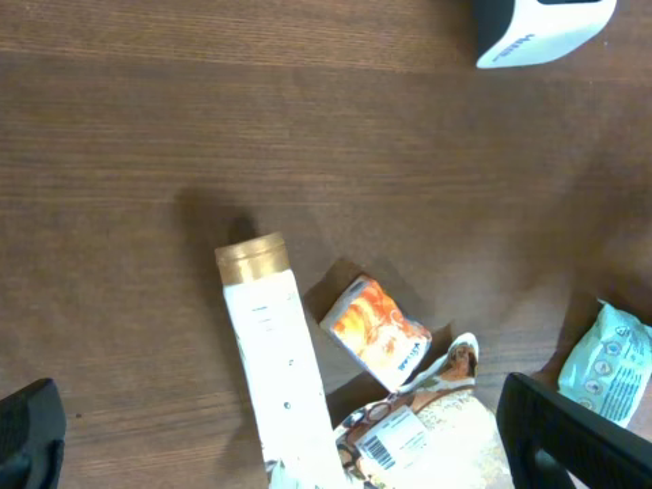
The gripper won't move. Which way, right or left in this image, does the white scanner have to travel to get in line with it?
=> left
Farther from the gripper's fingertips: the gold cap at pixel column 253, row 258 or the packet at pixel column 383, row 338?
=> the packet
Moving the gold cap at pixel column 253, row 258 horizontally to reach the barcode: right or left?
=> right
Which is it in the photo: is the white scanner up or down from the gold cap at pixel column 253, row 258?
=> up
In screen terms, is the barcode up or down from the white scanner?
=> down
